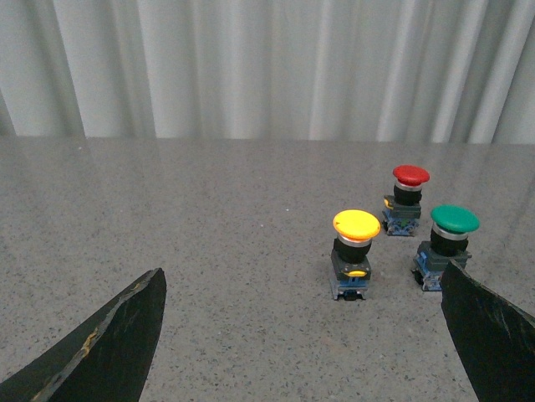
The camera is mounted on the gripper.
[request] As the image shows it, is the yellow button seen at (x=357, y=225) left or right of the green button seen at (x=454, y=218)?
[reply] left
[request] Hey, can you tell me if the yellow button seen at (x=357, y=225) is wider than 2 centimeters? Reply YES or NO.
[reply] YES
